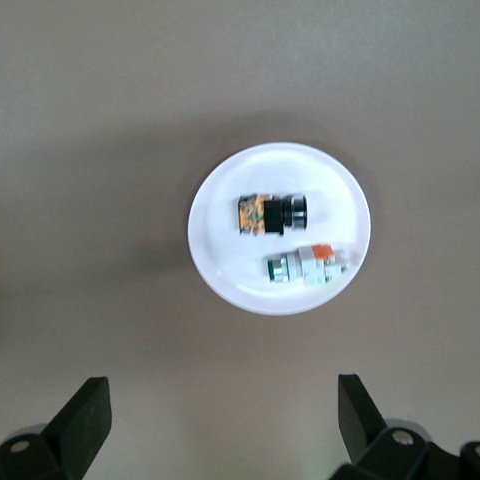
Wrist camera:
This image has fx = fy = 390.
Edge to edge, how wide is the white plate? Tell me briefly.
=> Looks like 18.8 cm.
